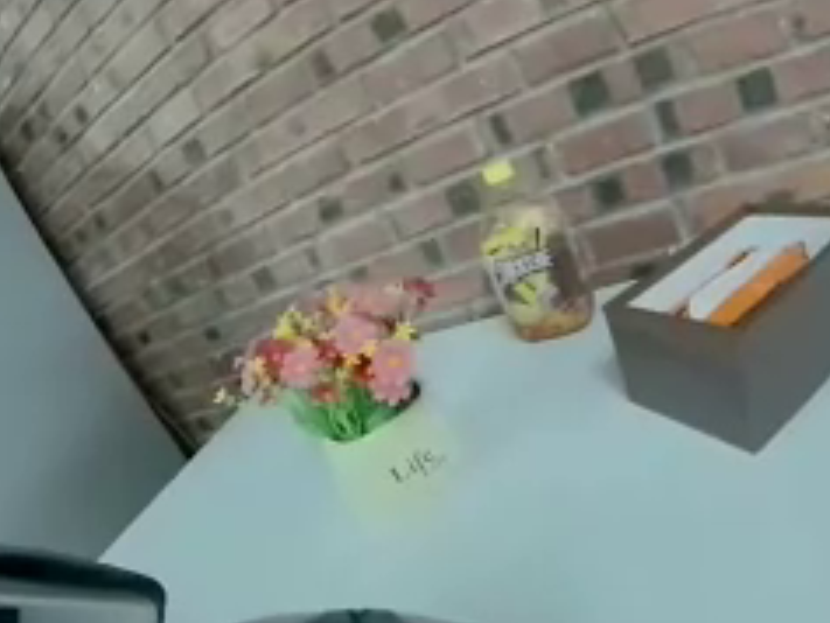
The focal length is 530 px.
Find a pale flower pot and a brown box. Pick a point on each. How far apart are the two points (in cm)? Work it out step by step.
Pale flower pot: pixel (393, 470), depth: about 43.5 cm
Brown box: pixel (737, 383), depth: about 29.5 cm
Difference in the image plane: about 22.6 cm
Depth difference = 43.5 - 29.5 = 14.0 cm
Total distance = sqrt(difference in the image plane^2 + depth difference^2) = sqrt(22.6^2 + 14.0^2) = 26.6 cm
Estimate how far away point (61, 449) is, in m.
0.897
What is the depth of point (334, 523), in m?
0.480
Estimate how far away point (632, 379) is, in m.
0.406
